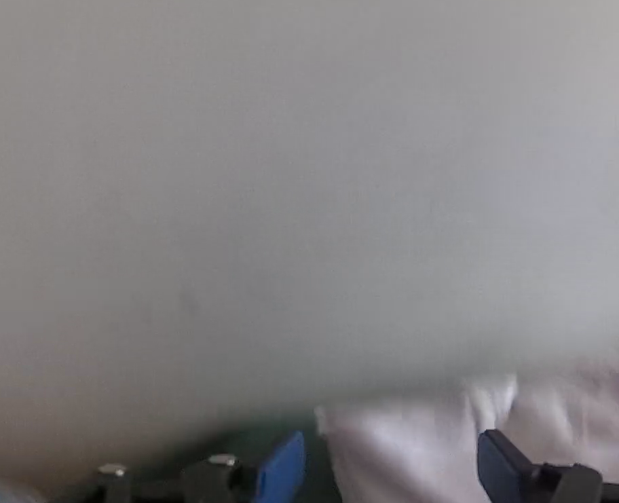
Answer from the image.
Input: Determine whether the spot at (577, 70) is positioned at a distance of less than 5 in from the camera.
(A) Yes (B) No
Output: (B)
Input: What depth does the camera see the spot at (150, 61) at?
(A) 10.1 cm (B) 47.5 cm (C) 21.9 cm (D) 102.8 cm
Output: (C)
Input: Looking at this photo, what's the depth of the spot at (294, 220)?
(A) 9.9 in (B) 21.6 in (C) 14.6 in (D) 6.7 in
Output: (A)
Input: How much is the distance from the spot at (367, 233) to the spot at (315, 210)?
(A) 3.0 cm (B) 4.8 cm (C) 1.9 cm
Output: (A)
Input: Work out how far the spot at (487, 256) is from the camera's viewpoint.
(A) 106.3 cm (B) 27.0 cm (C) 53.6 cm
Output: (B)
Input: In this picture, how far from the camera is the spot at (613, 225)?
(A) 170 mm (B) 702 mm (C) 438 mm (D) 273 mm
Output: (D)
